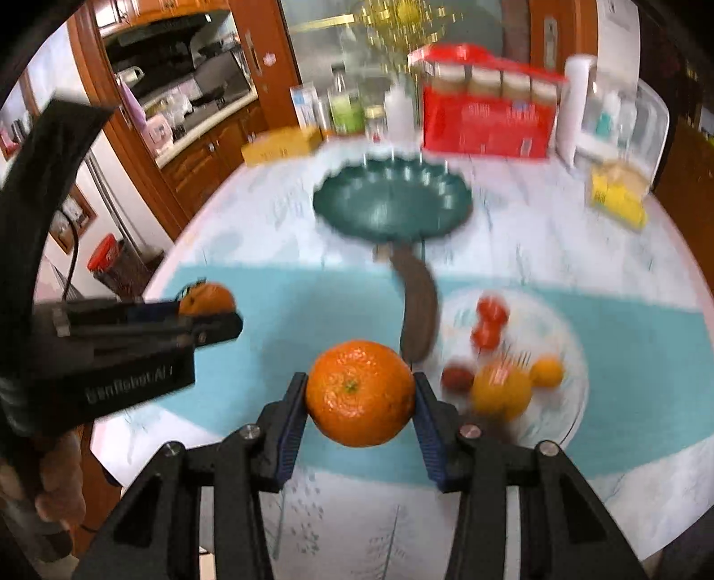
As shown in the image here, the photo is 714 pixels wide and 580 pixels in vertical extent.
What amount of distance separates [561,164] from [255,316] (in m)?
0.699

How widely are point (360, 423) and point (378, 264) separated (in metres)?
0.257

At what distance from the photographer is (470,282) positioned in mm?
299

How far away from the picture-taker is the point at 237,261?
38.3 cm

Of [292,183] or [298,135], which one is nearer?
[292,183]

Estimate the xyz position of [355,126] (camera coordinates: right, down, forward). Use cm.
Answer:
(-0.3, -39.1, 57.2)

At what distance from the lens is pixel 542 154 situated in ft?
1.455

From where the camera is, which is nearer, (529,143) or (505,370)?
(505,370)

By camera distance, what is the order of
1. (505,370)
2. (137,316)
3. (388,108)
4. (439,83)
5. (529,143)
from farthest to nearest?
(388,108) > (529,143) > (439,83) > (505,370) > (137,316)

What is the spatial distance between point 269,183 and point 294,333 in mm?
372

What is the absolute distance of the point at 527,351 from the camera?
0.237 m

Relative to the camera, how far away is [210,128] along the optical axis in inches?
49.35

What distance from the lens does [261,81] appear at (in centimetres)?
57.5

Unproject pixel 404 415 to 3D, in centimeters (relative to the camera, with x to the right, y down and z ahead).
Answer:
(1.9, 5.0, 10.0)

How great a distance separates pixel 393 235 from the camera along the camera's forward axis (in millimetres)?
336

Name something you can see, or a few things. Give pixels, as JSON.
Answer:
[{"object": "clear glass plate", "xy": [568, 393]}]

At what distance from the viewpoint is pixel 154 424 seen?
0.240 metres

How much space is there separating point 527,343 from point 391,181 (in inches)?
12.96
